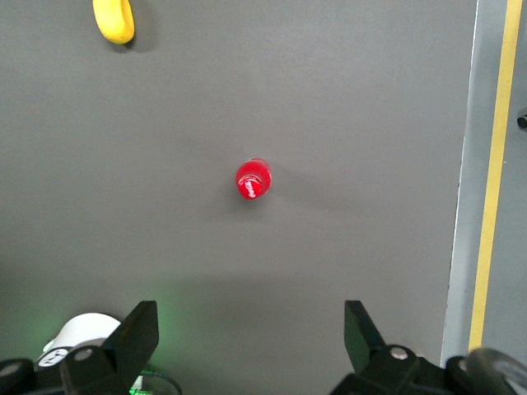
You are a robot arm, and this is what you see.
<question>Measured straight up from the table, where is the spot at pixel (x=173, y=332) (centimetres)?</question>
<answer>0</answer>
